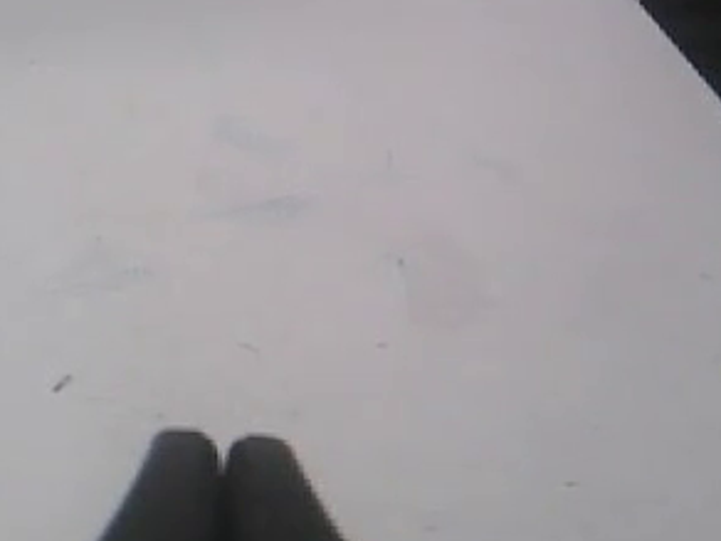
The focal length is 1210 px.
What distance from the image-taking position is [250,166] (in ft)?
1.438

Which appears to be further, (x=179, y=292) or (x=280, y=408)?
(x=179, y=292)

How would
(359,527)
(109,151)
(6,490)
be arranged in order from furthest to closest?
1. (109,151)
2. (6,490)
3. (359,527)

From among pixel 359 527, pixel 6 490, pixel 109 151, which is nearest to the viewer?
pixel 359 527

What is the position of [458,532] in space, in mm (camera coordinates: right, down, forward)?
(24, 66, 317)

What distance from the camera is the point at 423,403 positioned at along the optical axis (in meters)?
0.351

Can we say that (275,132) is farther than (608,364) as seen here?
Yes

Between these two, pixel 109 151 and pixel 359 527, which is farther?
pixel 109 151

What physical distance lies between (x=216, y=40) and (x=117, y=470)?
0.241 meters

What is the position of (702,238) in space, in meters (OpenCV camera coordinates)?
(0.112, -0.011, 0.421)

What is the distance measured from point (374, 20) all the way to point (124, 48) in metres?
0.111

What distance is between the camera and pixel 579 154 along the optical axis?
457 millimetres

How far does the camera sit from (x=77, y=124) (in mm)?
453

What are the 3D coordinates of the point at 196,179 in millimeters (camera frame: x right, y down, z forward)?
(-59, -33, 431)

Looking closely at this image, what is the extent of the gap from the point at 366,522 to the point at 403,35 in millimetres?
452

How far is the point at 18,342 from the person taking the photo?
358 millimetres

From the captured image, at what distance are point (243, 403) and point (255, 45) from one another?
420 mm

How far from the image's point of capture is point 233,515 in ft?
0.309

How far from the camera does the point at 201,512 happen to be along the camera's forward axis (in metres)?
0.088

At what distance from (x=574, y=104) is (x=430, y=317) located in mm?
145

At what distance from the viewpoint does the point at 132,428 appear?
33.5 centimetres

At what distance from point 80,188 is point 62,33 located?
0.388 ft

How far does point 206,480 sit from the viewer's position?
9.2 cm
